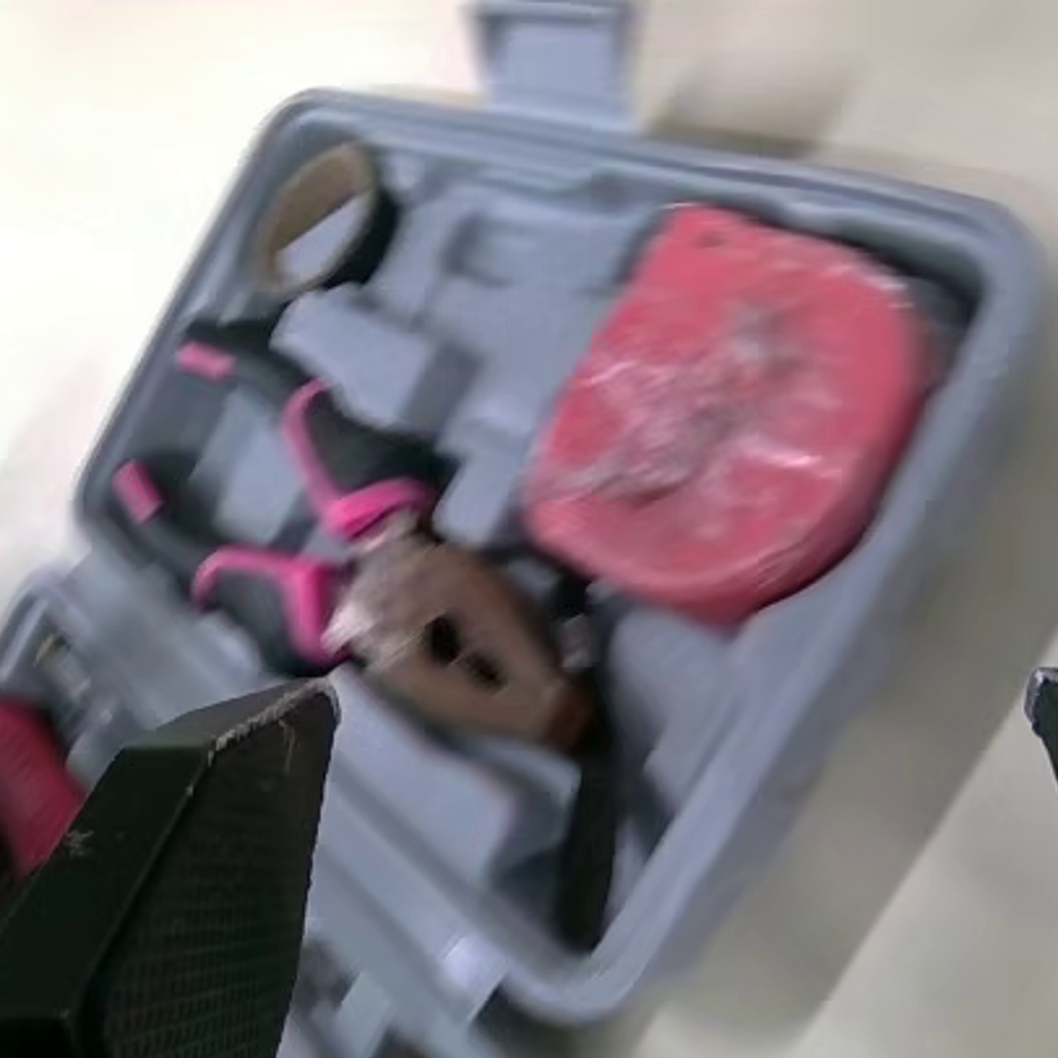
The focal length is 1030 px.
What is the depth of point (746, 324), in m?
0.151
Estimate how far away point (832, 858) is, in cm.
13.8
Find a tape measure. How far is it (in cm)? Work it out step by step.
Position in the image: (736, 418)
Edges: (644, 601), (820, 238)
Apparent size = √((820 − 644)² + (601 − 238)²) = 403 px
Actual size ≈ 5.8 cm
Depth = focal length × actual size / apparent size = 1030 × 5.8 / 403 = 14.8 cm
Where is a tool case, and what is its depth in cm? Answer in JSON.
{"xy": [1007, 274], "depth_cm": 12.8}
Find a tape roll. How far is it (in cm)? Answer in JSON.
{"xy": [319, 220], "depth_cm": 24.5}
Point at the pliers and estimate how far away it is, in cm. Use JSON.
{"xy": [420, 613], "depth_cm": 17.8}
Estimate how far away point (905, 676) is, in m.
0.136
